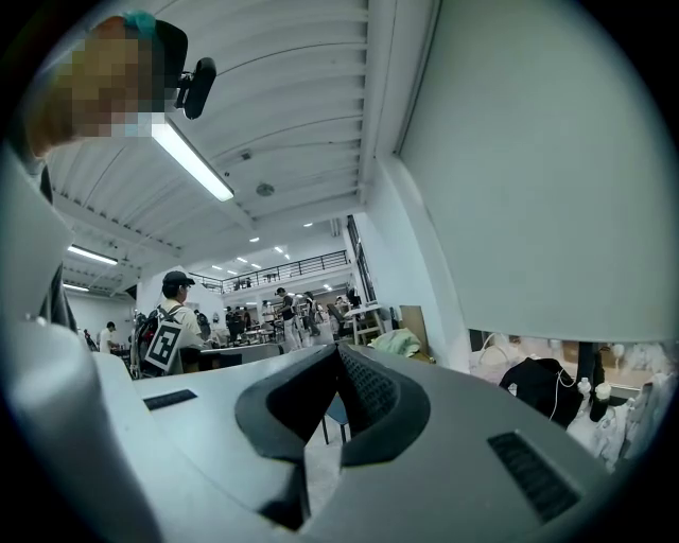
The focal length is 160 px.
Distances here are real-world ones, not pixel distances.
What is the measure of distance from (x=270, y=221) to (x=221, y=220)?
0.829 meters

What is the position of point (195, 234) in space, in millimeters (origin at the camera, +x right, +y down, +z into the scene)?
(-2616, -674, 2348)

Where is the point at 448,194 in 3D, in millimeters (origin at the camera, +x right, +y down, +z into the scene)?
(796, -553, 953)

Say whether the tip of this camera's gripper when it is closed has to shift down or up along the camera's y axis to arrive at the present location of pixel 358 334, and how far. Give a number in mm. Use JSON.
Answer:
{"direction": "down", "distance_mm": 927}

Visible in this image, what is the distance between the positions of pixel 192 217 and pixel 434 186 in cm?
316.4

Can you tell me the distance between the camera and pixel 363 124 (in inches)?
51.16

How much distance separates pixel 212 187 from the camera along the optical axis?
126.6cm

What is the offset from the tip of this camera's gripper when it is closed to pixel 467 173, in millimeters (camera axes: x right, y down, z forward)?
(793, -648, 616)

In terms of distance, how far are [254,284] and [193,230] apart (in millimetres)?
1955

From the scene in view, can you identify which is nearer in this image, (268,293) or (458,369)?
(458,369)

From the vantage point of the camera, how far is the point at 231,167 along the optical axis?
1.424 meters

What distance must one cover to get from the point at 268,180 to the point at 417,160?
1.728 m

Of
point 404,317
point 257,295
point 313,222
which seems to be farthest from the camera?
point 257,295

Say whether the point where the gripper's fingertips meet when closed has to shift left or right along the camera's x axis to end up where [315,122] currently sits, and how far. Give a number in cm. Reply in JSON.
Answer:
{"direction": "left", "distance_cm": 20.7}

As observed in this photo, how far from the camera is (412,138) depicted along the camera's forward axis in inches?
43.14

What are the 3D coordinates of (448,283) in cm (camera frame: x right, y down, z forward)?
(89.7, 10.0, 114.6)

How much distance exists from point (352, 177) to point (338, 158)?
1.462 feet

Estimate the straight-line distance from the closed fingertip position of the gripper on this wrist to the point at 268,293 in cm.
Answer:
408.3

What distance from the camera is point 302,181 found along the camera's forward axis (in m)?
1.998

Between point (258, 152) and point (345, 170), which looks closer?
point (258, 152)

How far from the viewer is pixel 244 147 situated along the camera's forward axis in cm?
126.3

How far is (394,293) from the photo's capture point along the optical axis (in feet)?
7.185

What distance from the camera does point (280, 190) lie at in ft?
6.696

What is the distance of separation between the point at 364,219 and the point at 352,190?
0.642 m

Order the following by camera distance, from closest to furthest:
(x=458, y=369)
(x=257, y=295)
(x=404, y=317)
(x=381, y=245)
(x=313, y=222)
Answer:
(x=458, y=369), (x=404, y=317), (x=381, y=245), (x=313, y=222), (x=257, y=295)

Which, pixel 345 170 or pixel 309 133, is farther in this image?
pixel 345 170

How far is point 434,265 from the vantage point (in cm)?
118.7
